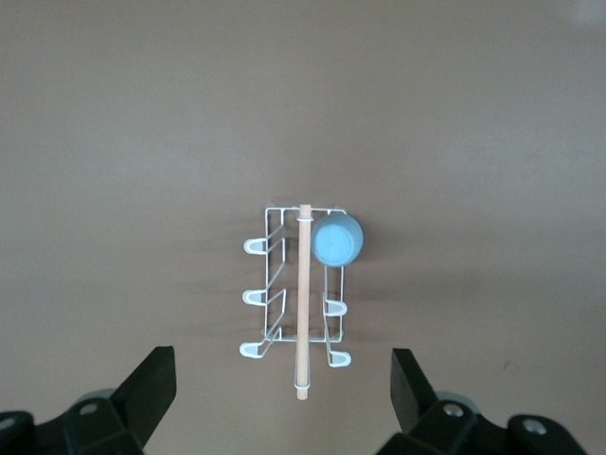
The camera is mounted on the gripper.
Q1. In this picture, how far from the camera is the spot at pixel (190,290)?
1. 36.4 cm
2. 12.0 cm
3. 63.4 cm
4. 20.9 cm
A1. 3.

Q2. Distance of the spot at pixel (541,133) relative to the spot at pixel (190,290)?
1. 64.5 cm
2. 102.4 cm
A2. 1.

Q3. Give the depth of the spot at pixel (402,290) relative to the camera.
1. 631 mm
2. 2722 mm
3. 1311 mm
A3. 1.

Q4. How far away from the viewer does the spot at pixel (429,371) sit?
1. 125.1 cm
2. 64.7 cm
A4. 2.

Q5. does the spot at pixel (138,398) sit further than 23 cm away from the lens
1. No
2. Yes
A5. 1.

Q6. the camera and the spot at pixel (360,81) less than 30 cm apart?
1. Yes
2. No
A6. 2.

